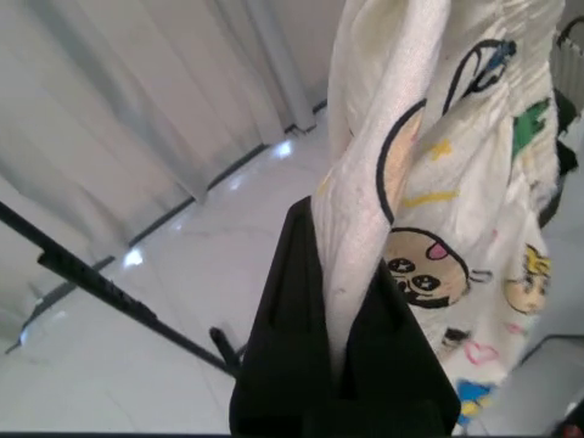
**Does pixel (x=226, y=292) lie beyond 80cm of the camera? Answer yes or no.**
Yes

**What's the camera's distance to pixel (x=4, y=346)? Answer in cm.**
Approximately 148.2cm

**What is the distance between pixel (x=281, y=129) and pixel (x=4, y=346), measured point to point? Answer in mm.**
Approximately 1384mm

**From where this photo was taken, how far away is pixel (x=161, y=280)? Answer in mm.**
Approximately 1495mm

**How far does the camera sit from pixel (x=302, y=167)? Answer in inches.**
Approximately 63.3in

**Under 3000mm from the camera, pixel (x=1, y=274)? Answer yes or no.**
Yes

